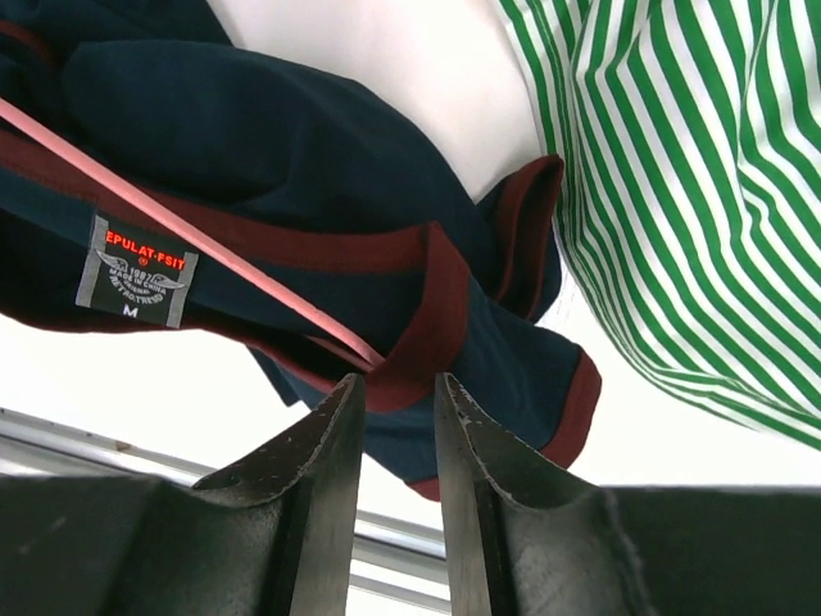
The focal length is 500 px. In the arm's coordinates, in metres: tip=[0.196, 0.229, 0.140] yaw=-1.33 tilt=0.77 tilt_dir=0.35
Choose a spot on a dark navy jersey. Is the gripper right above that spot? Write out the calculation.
Dark navy jersey: pixel (280, 157)
Where the gripper would land: (403, 369)
Gap right in the picture: about -0.053 m
Gap up in the picture: about 0.076 m
Picture right, in the arm's axes = (cos(yaw), sin(yaw)) = (cos(-1.33), sin(-1.33)) = (0.238, -0.971)
Picture up, in the arm's axes = (-sin(yaw), cos(yaw)) = (0.971, 0.238)
Move = gap right * picture right + gap up * picture up = -0.053 * (0.238, -0.971) + 0.076 * (0.971, 0.238) = (0.061, 0.070) m
Target = tip + move = (0.196, 0.229) + (0.061, 0.070) = (0.257, 0.299) m
Distance to move = sqrt(0.061^2 + 0.070^2) = 0.093 m
Lined up (within 0.02 m)? 0.093 >= 0.02, so no
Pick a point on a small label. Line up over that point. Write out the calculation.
Small label: pixel (137, 275)
Where the gripper would land: (403, 369)
Gap right in the picture: about -0.110 m
Gap up in the picture: about 0.028 m
Picture right, in the arm's axes = (cos(yaw), sin(yaw)) = (cos(-1.33), sin(-1.33)) = (0.238, -0.971)
Picture up, in the arm's axes = (-sin(yaw), cos(yaw)) = (0.971, 0.238)
Move = gap right * picture right + gap up * picture up = -0.110 * (0.238, -0.971) + 0.028 * (0.971, 0.238) = (0.001, 0.113) m
Target = tip + move = (0.196, 0.229) + (0.001, 0.113) = (0.197, 0.342) m
Distance to move = sqrt(0.001^2 + 0.113^2) = 0.113 m
Lined up to begin with (within 0.02 m)? 0.113 >= 0.02, so no
